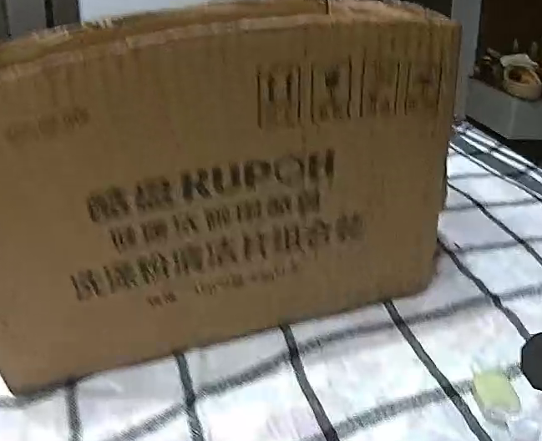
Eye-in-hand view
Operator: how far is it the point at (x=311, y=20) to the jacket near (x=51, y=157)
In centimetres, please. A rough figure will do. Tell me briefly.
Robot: The camera can't see the jacket from here.
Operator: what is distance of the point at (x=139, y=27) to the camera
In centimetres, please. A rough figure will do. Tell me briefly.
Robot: About 30 centimeters from the camera.
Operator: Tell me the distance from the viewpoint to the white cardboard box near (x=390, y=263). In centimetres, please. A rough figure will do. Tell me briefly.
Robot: This photo doesn't show any white cardboard box.
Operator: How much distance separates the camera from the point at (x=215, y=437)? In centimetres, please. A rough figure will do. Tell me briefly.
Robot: Estimated at 20 centimeters.
